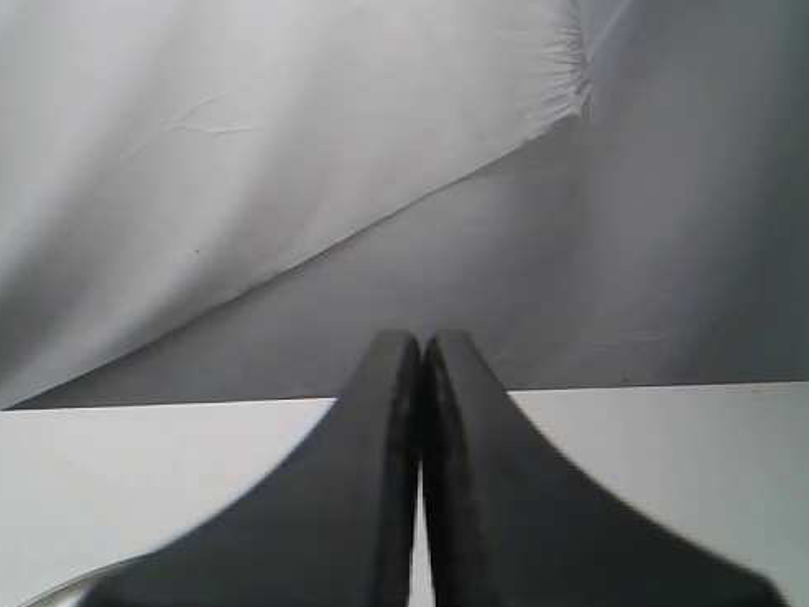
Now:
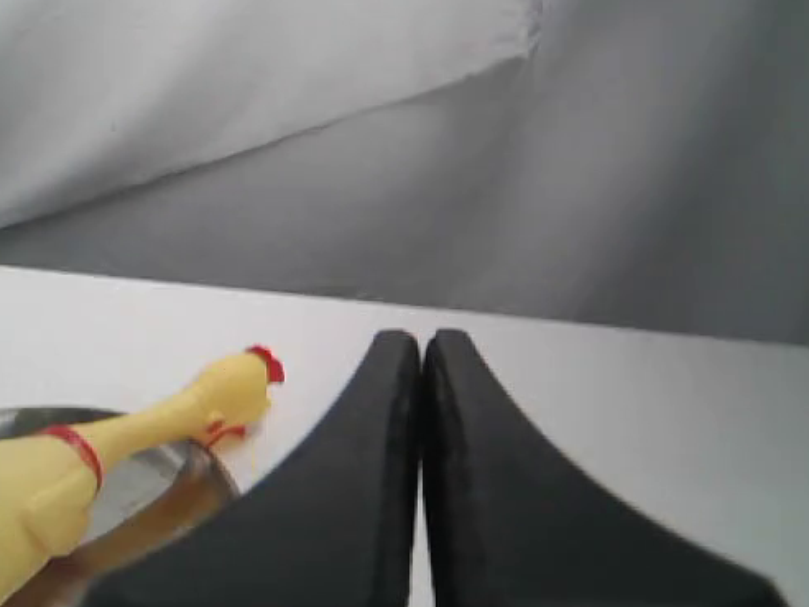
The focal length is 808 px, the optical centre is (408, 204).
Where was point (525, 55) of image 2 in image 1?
[577, 112]
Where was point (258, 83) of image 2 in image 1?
[324, 184]
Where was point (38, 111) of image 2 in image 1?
[125, 248]
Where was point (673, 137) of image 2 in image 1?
[748, 164]
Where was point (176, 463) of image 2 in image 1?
hidden
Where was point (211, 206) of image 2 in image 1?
[298, 310]
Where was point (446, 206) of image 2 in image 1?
[527, 272]
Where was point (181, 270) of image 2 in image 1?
[279, 377]
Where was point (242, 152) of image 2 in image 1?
[319, 253]
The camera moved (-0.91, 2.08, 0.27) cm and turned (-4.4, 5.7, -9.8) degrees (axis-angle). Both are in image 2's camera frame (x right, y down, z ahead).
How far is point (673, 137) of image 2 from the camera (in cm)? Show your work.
In image 1: (748, 164)
Lens distortion: small
With the camera's turn undone = (748, 164) rotated by (4.4, -5.7, 9.8) degrees = (665, 154)
Disparity in y = 154 - 137 = 17 px
Pixels from centre = 154 - 204 = -50 px
Depth = (focal length × move down - pixels from centre × move ahead) / disparity = (808 × 2.08 - (-50) × 0.27) / 17 = (1680.64 - (-13.5)) / 17 = 1694.14 / 17 = 99.7 cm
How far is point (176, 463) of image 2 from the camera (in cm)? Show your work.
In image 1: hidden, so can't triangulate
Estimated depth ≈ 49.8 cm
